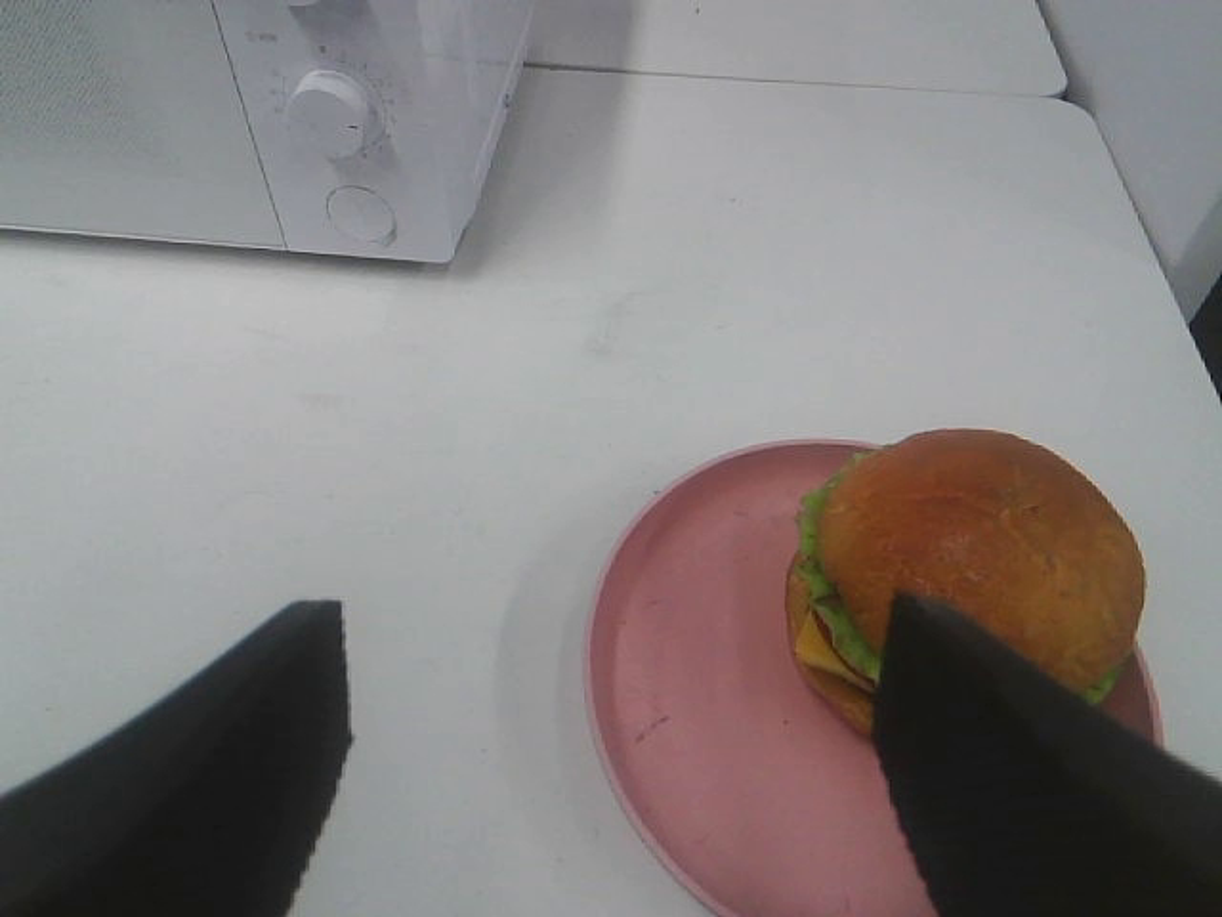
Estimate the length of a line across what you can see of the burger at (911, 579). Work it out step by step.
Actual size ≈ 11.9 cm
Endpoints: (788, 596), (1136, 550)
Apparent size = √((1136 − 788)² + (596 − 550)²) = 351 px
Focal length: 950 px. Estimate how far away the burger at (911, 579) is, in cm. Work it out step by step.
Depth = focal length × actual size / apparent size = 950 × 11.9 / 351 = 32.2 cm
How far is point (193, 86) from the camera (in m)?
0.460
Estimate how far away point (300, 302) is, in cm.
52.6
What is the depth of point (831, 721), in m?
0.367
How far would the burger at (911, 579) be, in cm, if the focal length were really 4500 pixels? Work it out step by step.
Depth = focal length × actual size / apparent size = 4500 × 11.9 / 351 = 152.6 cm
